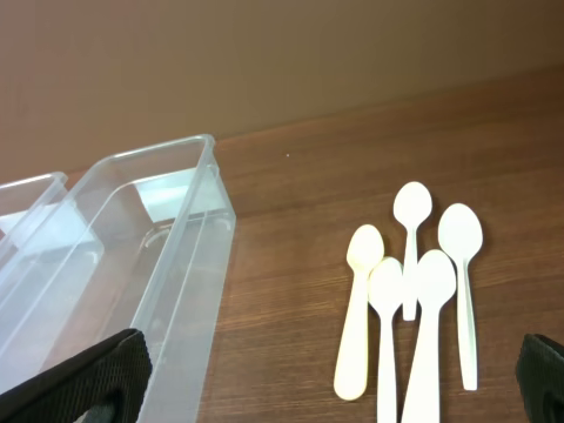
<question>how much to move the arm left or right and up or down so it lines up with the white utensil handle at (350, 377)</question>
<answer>1 cm right, then 14 cm down</answer>
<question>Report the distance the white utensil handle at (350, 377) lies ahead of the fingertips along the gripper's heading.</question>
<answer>11 cm</answer>
